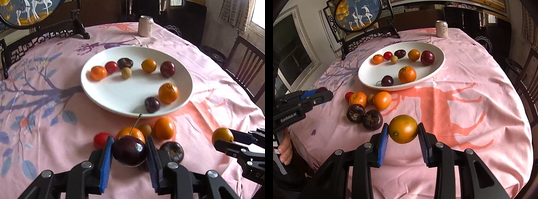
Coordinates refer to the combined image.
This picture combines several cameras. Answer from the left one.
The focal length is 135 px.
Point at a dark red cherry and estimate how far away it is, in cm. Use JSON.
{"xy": [129, 149], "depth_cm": 10.3}
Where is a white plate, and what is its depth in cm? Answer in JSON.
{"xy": [186, 82], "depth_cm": 29.6}
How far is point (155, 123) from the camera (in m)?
0.221
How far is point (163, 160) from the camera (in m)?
0.083
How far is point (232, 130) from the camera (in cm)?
17.4
